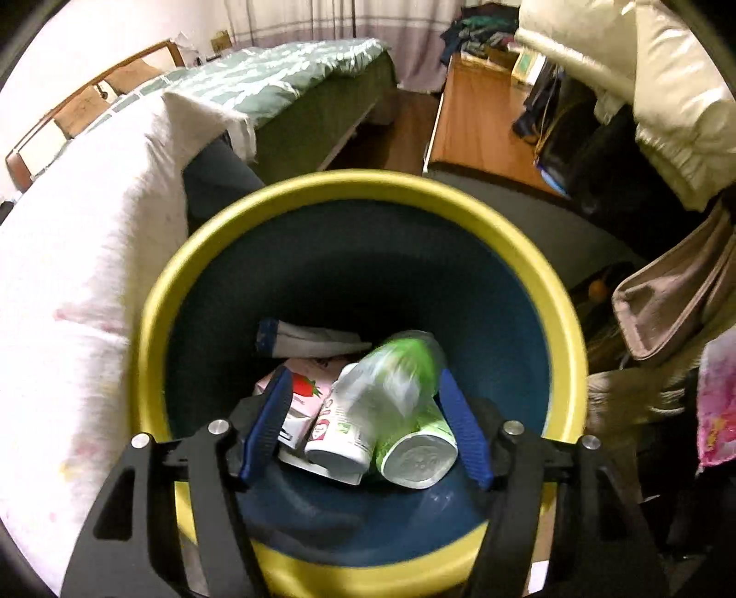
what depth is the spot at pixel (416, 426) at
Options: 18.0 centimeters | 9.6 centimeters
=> 18.0 centimeters
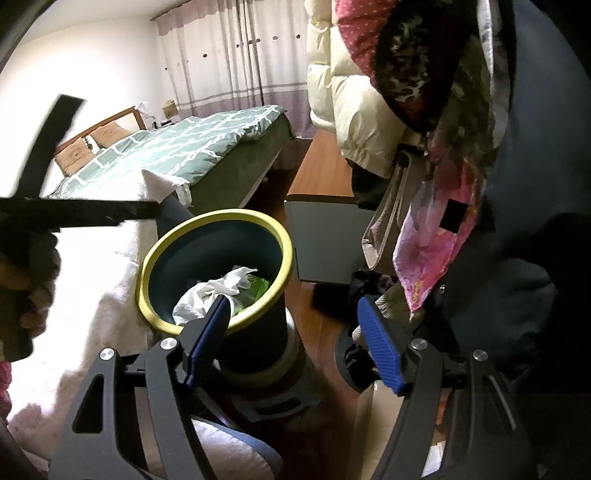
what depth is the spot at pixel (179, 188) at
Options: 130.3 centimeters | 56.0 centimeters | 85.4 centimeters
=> 56.0 centimeters
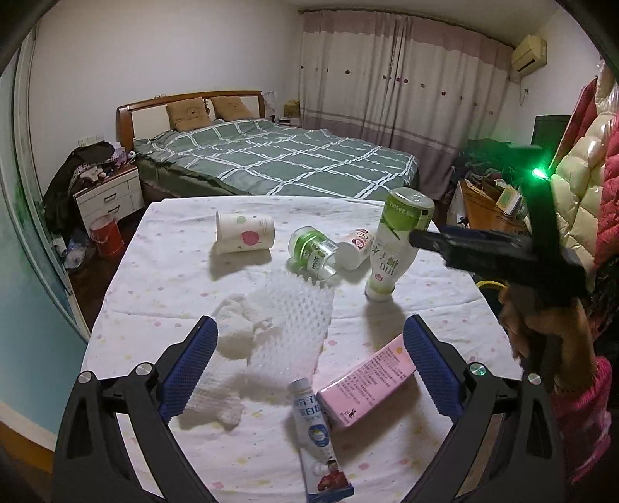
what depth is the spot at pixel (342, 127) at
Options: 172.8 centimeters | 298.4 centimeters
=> 298.4 centimeters
